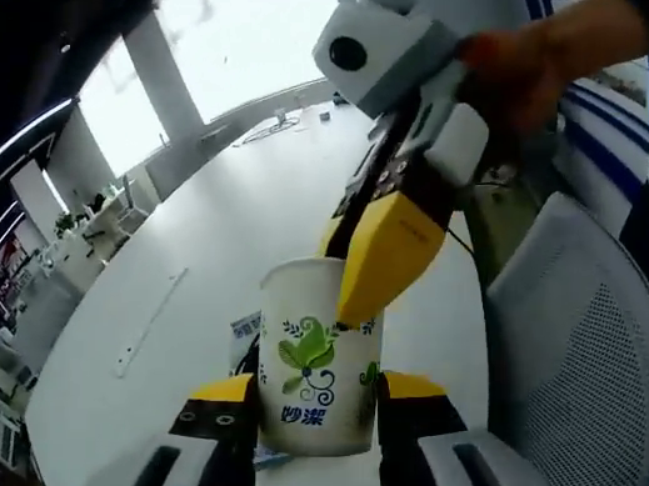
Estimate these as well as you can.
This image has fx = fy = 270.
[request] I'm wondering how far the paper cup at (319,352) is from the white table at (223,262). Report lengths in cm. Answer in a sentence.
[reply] Going straight from the white table at (223,262) to the paper cup at (319,352) covers 46.8 cm.
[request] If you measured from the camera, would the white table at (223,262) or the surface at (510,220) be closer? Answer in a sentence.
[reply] The white table at (223,262) and the surface at (510,220) differ in depth, and the closer of them is the white table at (223,262).
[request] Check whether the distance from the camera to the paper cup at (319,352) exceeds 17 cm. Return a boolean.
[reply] False
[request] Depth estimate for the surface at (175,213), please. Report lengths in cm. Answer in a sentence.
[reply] The surface at (175,213) sits 90.2 cm from the camera.
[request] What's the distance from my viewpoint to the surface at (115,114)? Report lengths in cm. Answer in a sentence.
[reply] The surface at (115,114) appears at a camera distance of 262.0 cm.
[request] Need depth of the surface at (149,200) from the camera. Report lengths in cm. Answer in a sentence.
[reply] In this image, the depth of the surface at (149,200) is roughly 312.2 cm.
